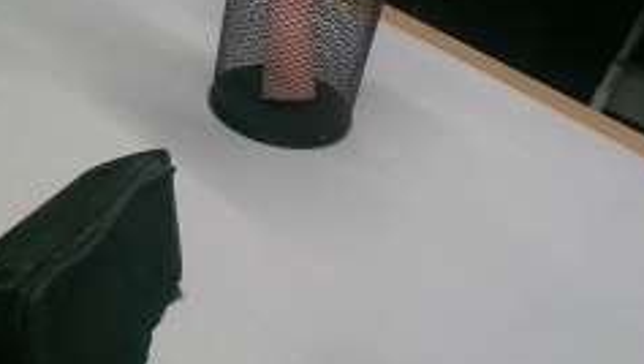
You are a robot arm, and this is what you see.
Q: Give me the range from the camera to the spot at x=218, y=294. No need to be exact. Reply in plain English.
A: 9 inches, roughly.
Q: Give me the range from the camera to the spot at x=389, y=77. No need to be exact. Reply in plain English.
A: 17 inches, roughly.
Q: Give me the range from the camera to the spot at x=389, y=172. No need to be exact. Reply in plain English.
A: 13 inches, roughly.
Q: Give me the range from the camera to the spot at x=444, y=99. No need to be exact. Reply in plain English.
A: 16 inches, roughly.
Q: Give me the range from the camera to the spot at x=387, y=305. No need to be exact. Reply in plain English.
A: 10 inches, roughly.
Q: Give me the range from the camera to the spot at x=376, y=267. No need to be exact. Reply in plain English.
A: 10 inches, roughly.
